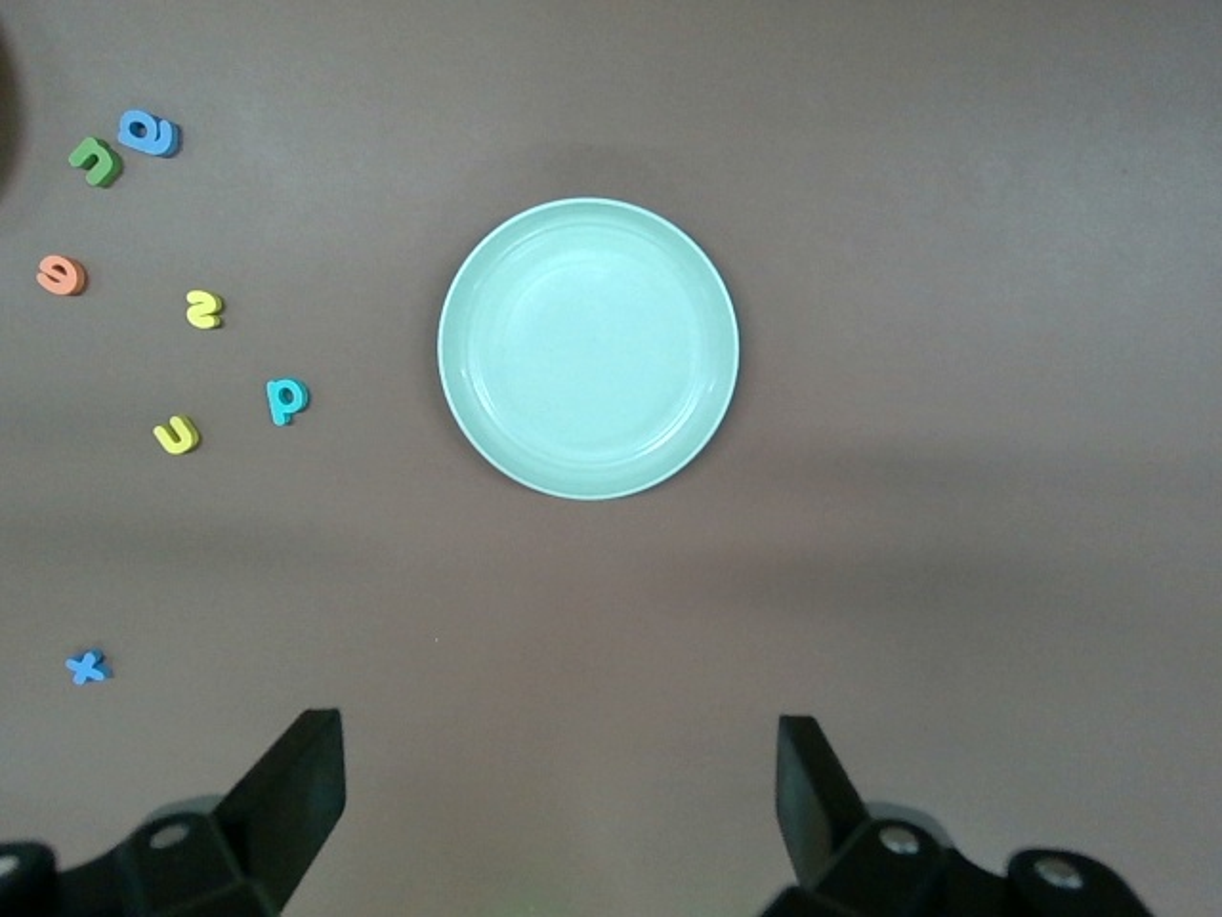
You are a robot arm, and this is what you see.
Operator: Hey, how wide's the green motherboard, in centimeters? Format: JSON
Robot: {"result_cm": null}
